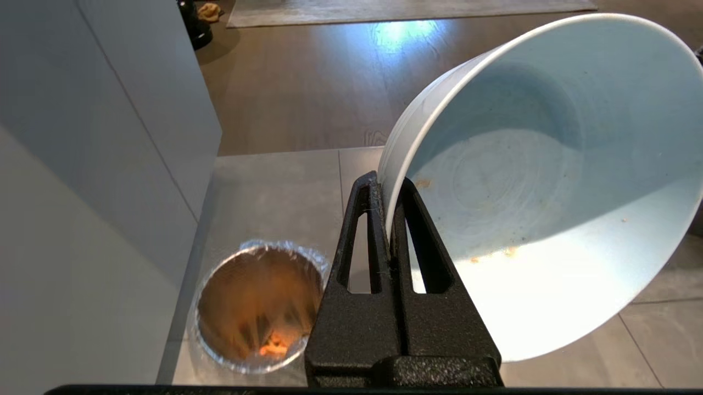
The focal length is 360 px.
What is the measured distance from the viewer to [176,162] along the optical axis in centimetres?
76.5

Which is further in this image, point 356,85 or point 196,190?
point 356,85

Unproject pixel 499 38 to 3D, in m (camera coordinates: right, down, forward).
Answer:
(0.728, -0.796, 1.721)

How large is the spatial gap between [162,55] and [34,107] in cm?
36.8

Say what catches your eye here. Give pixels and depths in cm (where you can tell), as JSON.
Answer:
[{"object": "trash bin", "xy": [258, 307], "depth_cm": 64.9}, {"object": "bowl", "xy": [539, 181]}]

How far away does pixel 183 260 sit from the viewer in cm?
77.1

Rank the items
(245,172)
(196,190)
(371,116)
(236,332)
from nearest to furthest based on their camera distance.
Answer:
1. (236,332)
2. (196,190)
3. (245,172)
4. (371,116)

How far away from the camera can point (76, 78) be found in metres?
0.48

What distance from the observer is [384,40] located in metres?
1.70

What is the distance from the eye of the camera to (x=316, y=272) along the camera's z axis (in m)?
0.56

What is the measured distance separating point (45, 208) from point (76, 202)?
50 mm

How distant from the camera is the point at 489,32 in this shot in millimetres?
1753

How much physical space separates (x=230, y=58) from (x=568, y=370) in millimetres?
1623

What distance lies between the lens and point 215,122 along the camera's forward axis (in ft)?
3.39

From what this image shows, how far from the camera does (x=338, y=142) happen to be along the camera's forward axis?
1.21m

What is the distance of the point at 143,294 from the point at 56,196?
0.793 feet

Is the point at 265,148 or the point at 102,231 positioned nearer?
the point at 102,231

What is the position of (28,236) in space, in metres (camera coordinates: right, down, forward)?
(-0.352, 0.037, 0.396)
